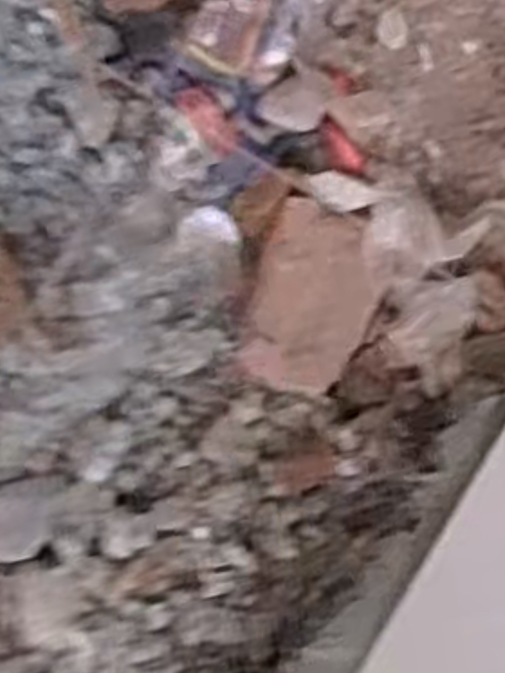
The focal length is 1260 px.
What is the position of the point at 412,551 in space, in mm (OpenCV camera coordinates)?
(104, 139, 836)

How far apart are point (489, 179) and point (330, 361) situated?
17.6 cm

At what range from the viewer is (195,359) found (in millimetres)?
903

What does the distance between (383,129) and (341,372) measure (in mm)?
175

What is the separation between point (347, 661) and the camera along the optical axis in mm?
820

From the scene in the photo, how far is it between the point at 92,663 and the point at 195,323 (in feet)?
0.79

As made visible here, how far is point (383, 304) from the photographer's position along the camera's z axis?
880mm

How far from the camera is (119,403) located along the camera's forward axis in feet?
2.96

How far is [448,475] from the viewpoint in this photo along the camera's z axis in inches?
33.07

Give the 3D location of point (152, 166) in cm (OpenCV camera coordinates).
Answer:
(-7.2, -12.2, 89.9)

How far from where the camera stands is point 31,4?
3.046ft

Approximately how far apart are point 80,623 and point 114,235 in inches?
10.55

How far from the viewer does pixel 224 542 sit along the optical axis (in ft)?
2.87

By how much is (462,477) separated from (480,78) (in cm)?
28.7

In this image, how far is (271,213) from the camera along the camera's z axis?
34.77 inches

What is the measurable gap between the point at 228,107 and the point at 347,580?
1.114 ft

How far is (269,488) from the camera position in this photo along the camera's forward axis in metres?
0.87

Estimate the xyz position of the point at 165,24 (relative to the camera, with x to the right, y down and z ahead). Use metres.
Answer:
(-0.066, -0.235, 0.928)
